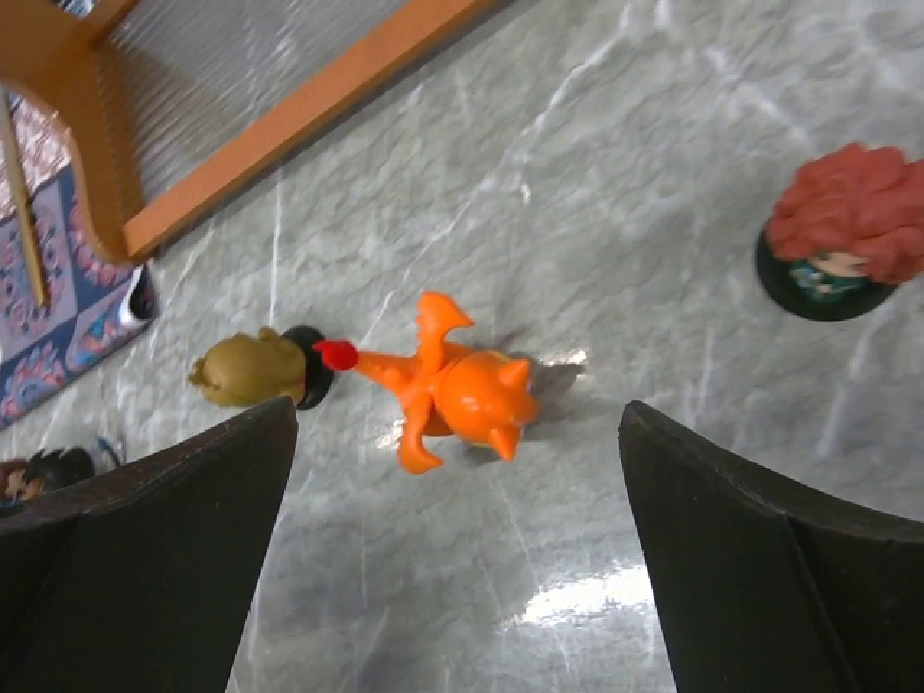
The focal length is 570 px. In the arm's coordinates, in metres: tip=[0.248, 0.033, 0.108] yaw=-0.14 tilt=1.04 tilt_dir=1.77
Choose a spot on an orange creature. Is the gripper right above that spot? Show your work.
Orange creature: pixel (467, 393)
Spot straight below the gripper: (581, 403)
Offset right in the image ≈ -0.034 m
Offset up in the image ≈ 0.004 m
Image right, in the arm's axes = (cos(yaw), sin(yaw)) = (cos(-0.14), sin(-0.14)) = (0.990, -0.140)
Image up, in the arm's axes = (-sin(yaw), cos(yaw)) = (0.140, 0.990)
Move = offset right × image right + offset up × image up = -0.034 × (0.990, -0.140) + 0.004 × (0.140, 0.990) = (-0.033, 0.009) m
Goal = tip + move = (0.248, 0.033) + (-0.033, 0.009) = (0.215, 0.042) m
Length of the move = √((-0.033)² + 0.009²) = 0.034 m
Lined up (within 0.02 m)? 0.034 ≥ 0.02, so no
